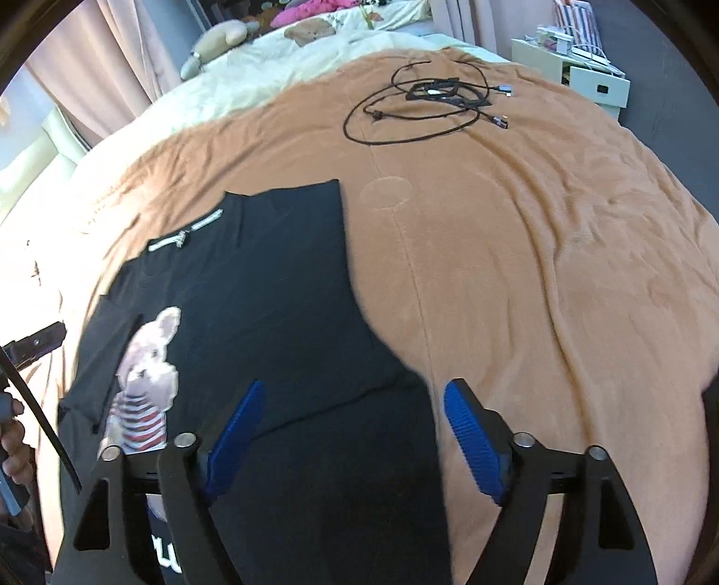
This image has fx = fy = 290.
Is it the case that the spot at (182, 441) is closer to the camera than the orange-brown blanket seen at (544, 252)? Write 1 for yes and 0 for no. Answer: 1
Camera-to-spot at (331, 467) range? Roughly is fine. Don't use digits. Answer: twenty centimetres
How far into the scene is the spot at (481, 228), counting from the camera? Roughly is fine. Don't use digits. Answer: twenty-nine centimetres
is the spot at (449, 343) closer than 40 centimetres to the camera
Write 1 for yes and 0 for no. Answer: 1
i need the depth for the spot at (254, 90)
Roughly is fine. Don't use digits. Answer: fifty-six centimetres
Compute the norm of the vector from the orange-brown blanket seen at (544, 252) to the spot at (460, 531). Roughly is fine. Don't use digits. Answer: twenty-six centimetres
